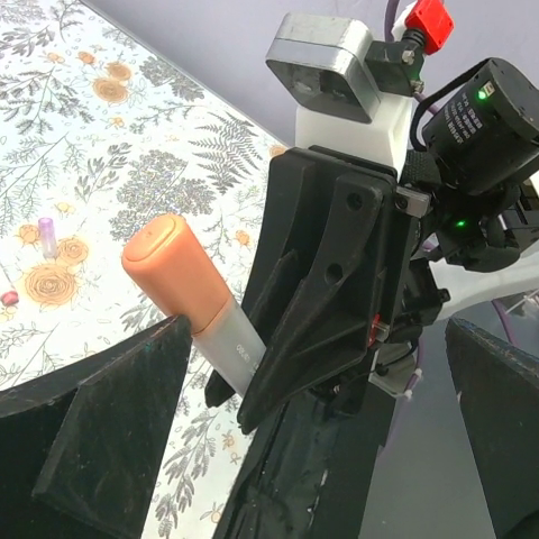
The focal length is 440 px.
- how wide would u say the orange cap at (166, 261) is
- about 2.2 cm
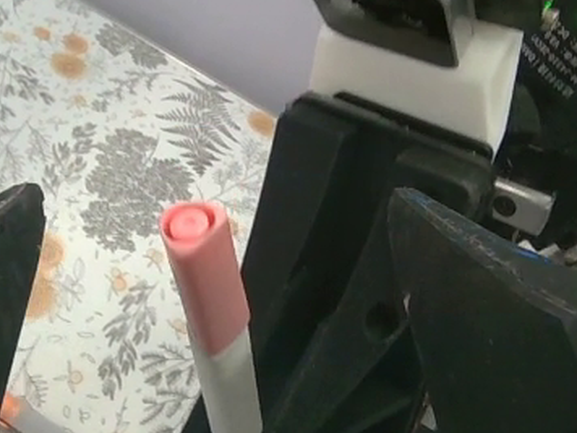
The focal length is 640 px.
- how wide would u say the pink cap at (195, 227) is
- about 1.1 cm
